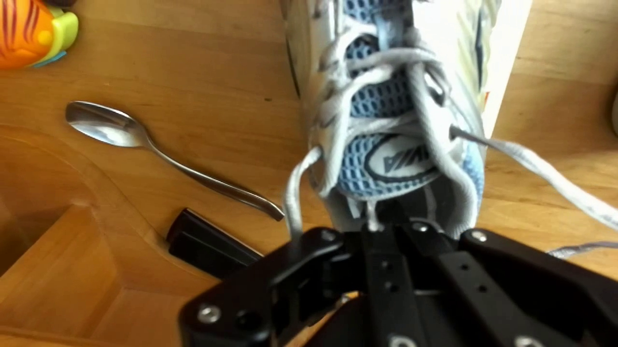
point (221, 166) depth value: 33.1 centimeters
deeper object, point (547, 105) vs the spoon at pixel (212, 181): the spoon at pixel (212, 181)
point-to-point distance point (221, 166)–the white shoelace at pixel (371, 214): 22.2 centimeters
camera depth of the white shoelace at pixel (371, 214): 13.9 centimeters
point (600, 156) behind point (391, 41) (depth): 15.8 centimeters
